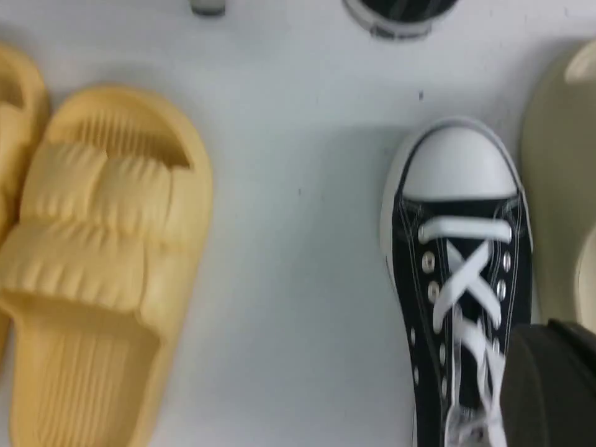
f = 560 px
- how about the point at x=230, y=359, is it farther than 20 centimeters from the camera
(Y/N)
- Y.
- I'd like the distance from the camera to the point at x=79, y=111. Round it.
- Roughly 35 centimeters.
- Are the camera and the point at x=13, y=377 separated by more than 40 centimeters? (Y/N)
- N.
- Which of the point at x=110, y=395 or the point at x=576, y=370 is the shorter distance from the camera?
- The point at x=576, y=370.
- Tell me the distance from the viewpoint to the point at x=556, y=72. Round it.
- Roughly 36 centimeters.
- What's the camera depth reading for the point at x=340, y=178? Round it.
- Roughly 37 centimeters.
